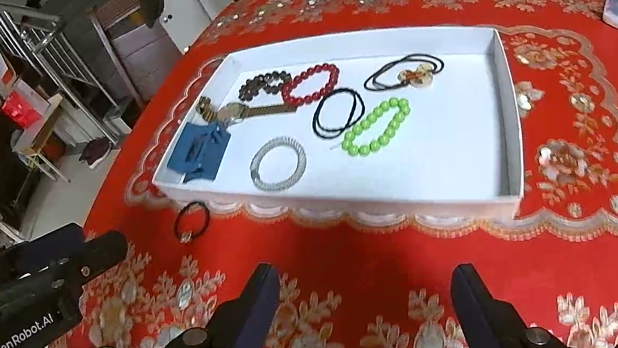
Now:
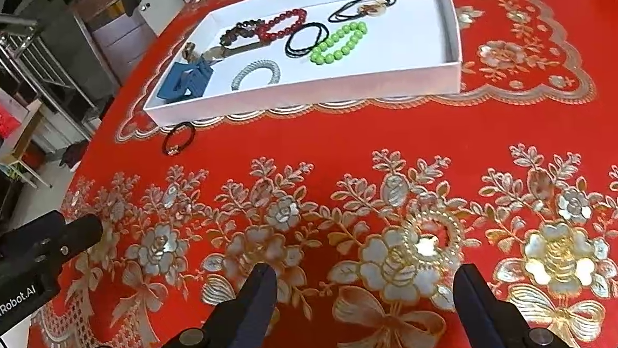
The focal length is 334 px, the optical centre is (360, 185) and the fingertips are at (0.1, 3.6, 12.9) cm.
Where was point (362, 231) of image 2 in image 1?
out of view
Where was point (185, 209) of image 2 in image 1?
[201, 317]
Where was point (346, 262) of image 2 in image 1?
out of view
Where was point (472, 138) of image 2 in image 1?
[520, 286]
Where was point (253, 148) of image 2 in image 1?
[274, 260]
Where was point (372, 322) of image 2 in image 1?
out of view
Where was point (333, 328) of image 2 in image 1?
out of view
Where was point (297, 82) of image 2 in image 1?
[325, 197]
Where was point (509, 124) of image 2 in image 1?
[562, 270]
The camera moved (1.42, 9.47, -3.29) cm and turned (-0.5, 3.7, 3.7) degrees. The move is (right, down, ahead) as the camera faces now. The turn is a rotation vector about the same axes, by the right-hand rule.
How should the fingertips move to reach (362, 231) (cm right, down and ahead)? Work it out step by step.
Match in image 1: out of view, so can't triangulate
Estimated depth ≈ 22.0 cm
Right of the camera = (x − centre x) × depth ÷ focal length = (362 − 360) × 22.0 ÷ 334 = 0.1 cm
Down from the camera = (y − centre y) × depth ÷ focal length = (231 − 185) × 22.0 ÷ 334 = 3.0 cm
From the fingertips = (right, down, depth) − fingertips = (0.1, 3.0, 22.0) − (0.1, 3.6, 12.9) = (0.0, -0.6, 9.1) cm
Is that point where the fingertips would close? no
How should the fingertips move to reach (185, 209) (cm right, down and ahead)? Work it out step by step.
Match in image 1: (201, 317)
Lens distortion: too large to triangulate
Estimated depth ≈ 26.4 cm
Right of the camera ≈ -15.3 cm
Down from the camera ≈ 2.1 cm
From the fingertips = (right, down, depth) − fingertips = (-15.3, 2.1, 26.4) − (0.1, 3.6, 12.9) = (-15.4, -1.5, 13.5) cm
Is that point where the fingertips would close? no
